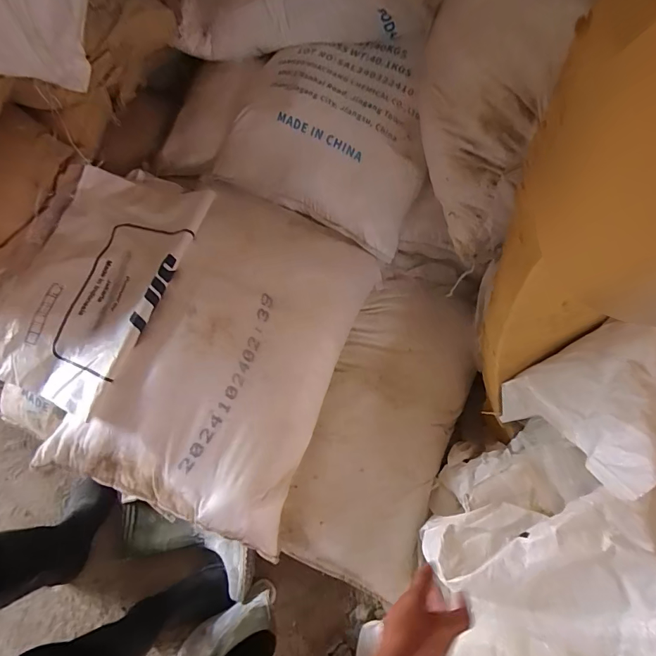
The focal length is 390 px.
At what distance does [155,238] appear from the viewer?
3.109ft

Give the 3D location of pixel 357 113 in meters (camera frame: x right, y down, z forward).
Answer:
(0.067, -0.495, 0.908)

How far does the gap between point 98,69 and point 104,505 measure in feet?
3.615

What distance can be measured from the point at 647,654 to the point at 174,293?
40.38 inches

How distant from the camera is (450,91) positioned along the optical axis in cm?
86.1

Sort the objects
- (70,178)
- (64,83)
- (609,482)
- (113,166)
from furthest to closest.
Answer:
(113,166) → (70,178) → (64,83) → (609,482)

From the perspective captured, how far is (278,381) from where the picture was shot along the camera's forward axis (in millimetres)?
851

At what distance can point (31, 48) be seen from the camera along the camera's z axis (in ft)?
2.199

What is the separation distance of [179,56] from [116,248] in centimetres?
63.5

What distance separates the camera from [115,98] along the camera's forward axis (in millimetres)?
1077

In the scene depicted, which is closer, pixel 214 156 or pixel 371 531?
pixel 371 531

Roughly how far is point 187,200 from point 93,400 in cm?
49.6

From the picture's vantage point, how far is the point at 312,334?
87.1 centimetres

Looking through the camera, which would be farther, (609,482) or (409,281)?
(409,281)

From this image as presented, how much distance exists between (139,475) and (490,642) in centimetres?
73.1

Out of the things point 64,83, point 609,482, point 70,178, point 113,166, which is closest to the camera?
point 609,482

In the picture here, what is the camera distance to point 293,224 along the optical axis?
3.223ft

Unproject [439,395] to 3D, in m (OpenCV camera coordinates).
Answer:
(0.281, 0.171, 0.991)

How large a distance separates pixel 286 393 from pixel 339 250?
1.173ft

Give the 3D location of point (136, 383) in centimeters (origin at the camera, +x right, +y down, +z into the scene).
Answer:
(-39.9, 11.5, 82.0)

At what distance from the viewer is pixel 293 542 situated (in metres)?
0.858

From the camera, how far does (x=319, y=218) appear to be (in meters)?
0.981
